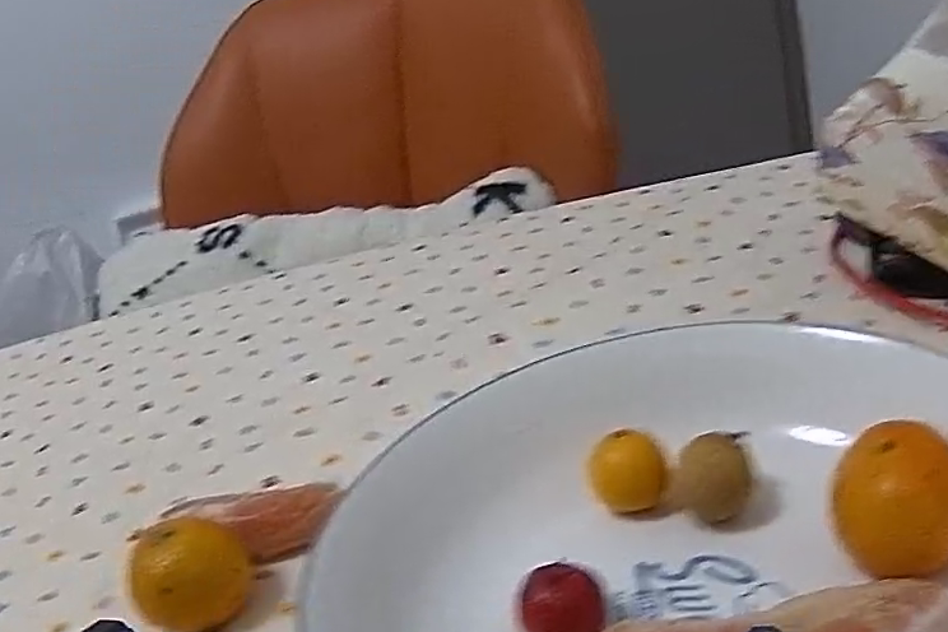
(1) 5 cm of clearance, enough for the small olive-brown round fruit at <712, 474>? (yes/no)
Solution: Yes
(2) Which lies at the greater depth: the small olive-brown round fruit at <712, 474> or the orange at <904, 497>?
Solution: small olive-brown round fruit
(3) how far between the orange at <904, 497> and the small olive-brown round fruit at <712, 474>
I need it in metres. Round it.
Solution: 0.06
